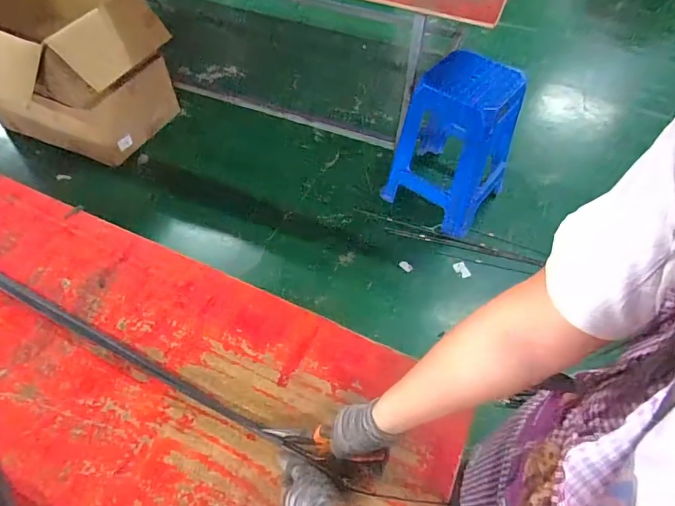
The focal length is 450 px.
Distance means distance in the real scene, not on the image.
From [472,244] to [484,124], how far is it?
46.0 centimetres

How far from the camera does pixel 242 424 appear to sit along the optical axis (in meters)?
0.624

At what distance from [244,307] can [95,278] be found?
10.47 inches

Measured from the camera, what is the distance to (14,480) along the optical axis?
0.575 meters

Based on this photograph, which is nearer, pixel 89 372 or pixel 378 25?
pixel 89 372

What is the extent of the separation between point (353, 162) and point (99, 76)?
1.039m

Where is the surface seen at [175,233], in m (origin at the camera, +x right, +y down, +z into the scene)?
(-0.673, -0.083, 1.872)

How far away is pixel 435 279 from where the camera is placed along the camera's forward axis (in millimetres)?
1702

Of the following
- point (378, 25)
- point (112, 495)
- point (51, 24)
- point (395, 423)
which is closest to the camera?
point (395, 423)

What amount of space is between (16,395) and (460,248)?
4.865 ft

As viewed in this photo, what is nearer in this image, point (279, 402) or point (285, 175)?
point (279, 402)

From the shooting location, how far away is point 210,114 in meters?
2.083

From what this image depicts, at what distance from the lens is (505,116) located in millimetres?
1588

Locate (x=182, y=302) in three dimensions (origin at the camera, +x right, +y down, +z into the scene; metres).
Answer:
(-0.254, 0.082, 0.736)

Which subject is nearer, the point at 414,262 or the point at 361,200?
the point at 414,262

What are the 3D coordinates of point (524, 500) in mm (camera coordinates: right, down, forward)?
(192, 253, 460)

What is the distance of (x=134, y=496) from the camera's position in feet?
1.862

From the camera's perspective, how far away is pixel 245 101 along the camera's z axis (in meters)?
2.084

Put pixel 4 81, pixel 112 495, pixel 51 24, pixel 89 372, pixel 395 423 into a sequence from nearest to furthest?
pixel 395 423 < pixel 112 495 < pixel 89 372 < pixel 4 81 < pixel 51 24

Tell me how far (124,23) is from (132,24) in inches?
1.16

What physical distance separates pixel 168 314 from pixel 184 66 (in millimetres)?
1897

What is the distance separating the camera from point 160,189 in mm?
2013

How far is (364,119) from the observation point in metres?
2.195
